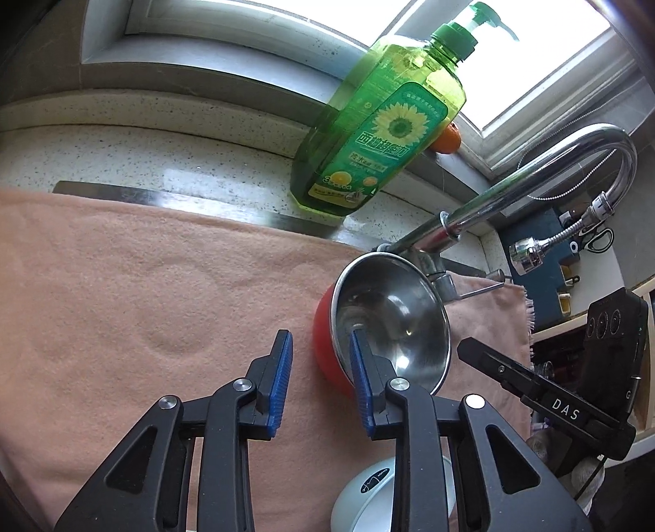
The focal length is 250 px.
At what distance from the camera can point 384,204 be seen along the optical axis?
35.6cm

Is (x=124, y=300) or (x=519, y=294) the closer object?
(x=124, y=300)

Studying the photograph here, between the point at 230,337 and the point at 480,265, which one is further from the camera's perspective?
the point at 480,265

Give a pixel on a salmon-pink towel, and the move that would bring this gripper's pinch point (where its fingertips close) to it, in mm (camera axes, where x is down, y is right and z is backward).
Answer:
[143,307], offset (-12, -118, -3)

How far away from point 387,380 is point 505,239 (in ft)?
1.901

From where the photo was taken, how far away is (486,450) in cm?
4.4

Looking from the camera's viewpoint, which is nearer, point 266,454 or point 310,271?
point 266,454

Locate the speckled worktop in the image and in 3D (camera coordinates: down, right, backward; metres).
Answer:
[123,151], at (-0.133, -0.220, -0.187)

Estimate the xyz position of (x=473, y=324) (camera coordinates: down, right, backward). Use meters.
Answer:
(0.073, 0.211, -0.303)

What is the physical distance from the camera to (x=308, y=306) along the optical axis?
19.6cm

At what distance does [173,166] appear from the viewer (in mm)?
215

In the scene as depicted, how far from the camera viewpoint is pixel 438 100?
0.482 ft

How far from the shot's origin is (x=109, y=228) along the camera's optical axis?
0.445 feet

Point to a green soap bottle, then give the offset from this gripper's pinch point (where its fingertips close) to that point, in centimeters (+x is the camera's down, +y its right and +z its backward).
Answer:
[376,122], offset (-15.4, 4.3, -4.2)

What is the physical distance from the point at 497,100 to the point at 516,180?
42.5 centimetres

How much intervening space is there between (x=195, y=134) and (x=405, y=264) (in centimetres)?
27.0

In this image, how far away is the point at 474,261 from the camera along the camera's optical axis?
17.63 inches

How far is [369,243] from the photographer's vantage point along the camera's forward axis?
0.995 feet

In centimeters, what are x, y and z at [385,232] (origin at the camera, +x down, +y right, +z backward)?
(-5.4, 8.4, -33.3)

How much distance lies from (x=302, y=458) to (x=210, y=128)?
0.333 m
